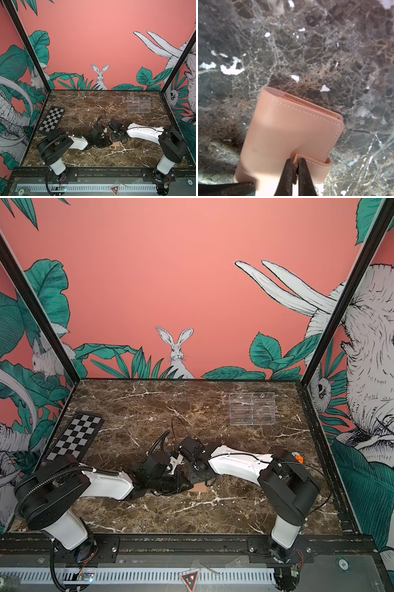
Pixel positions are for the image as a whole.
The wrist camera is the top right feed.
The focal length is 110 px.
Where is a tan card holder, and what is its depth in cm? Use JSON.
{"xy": [288, 129], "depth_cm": 8.7}
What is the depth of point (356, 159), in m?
0.114
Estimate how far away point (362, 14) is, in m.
0.088
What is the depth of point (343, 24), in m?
0.090
